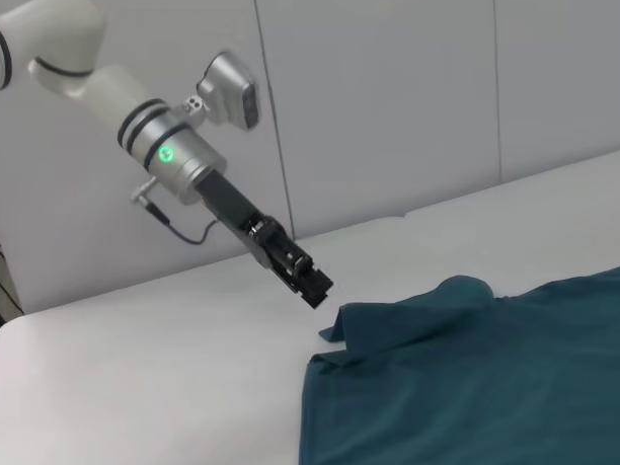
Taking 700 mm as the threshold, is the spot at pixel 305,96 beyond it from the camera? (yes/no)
Yes
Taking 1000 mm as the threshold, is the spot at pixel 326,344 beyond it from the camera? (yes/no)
No
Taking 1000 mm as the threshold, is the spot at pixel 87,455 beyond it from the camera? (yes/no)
No
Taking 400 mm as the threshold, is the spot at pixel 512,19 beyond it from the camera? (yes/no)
Yes
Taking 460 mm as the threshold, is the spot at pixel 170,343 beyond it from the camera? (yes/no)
Yes
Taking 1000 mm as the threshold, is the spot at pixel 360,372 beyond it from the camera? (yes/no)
No
